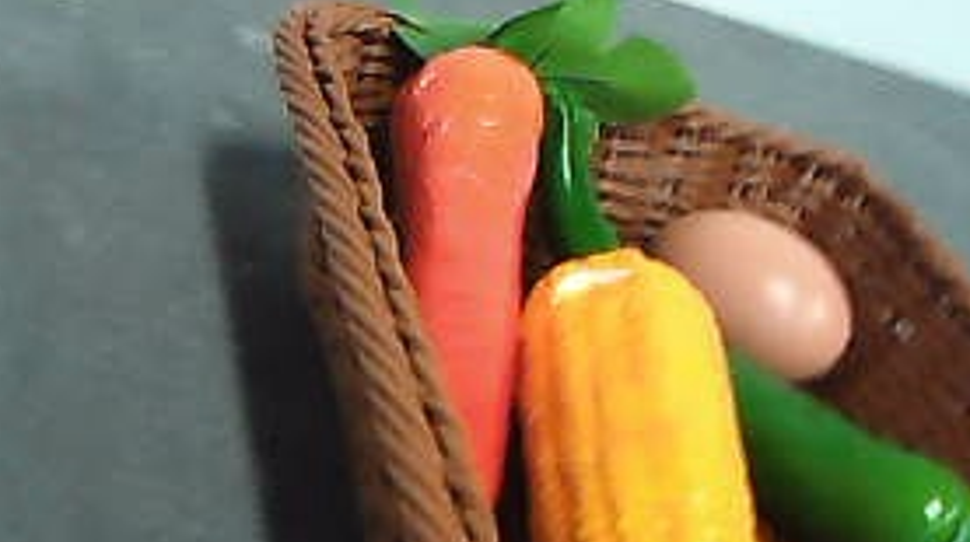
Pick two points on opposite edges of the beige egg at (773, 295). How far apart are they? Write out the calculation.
True size ~ 5.4 cm
Edges: (711, 212), (828, 369)
Size in the image = sqrt((828 - 711)**2 + (369 - 212)**2) = 196 px
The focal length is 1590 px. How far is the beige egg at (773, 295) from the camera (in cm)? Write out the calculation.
Distance from the camera = focal length * true size / size in the image = 1590 * 5.4 / 196 = 43.8 cm
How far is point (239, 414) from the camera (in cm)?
37.5
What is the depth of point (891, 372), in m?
0.433
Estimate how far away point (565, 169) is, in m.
0.432
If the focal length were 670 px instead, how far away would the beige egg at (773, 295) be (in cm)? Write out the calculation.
Distance from the camera = focal length * true size / size in the image = 670 * 5.4 / 196 = 18.5 cm
